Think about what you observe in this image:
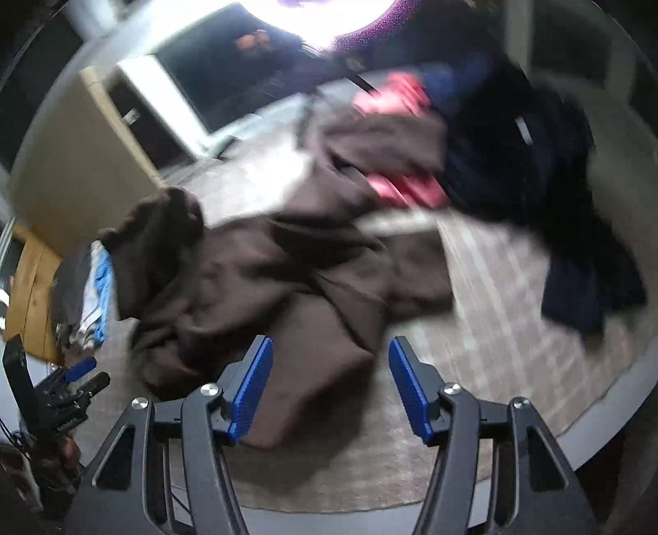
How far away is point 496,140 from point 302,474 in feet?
1.387

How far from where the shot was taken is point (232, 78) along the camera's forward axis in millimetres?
394

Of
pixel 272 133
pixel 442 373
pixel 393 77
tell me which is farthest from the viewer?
pixel 272 133

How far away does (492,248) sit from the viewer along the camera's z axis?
23.1 cm

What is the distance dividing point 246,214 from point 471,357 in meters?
0.326

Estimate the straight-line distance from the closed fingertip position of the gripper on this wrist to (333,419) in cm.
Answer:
12.5

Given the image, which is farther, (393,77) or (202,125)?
(202,125)

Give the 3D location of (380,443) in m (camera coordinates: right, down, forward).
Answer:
(0.045, 0.151, 0.188)

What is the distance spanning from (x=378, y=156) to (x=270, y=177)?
6.63 inches

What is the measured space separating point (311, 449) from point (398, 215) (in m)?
0.263

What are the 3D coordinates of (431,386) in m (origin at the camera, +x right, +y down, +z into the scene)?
(0.035, 0.039, 0.077)

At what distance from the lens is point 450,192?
268mm

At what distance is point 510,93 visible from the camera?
0.194 m

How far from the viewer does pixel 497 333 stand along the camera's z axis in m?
0.199

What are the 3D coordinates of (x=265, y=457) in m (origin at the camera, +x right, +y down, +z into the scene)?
(-0.065, 0.186, 0.202)

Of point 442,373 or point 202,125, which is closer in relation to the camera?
point 442,373

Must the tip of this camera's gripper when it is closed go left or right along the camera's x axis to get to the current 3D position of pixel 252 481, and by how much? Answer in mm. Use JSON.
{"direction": "left", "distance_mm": 83}

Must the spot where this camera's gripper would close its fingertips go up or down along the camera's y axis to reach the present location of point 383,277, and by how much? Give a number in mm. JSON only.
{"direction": "up", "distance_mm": 34}

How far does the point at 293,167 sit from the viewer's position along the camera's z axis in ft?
1.164

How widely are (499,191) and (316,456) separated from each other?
1.167ft

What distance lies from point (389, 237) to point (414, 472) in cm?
23.9

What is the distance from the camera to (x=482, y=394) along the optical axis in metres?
0.181

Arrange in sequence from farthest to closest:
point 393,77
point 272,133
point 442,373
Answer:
point 272,133 > point 393,77 > point 442,373

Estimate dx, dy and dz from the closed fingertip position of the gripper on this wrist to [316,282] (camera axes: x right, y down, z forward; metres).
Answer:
(-0.015, -0.028, 0.123)

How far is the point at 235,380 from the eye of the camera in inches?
3.24

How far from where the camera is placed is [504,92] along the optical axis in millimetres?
196

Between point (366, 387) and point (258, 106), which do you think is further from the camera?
point (258, 106)
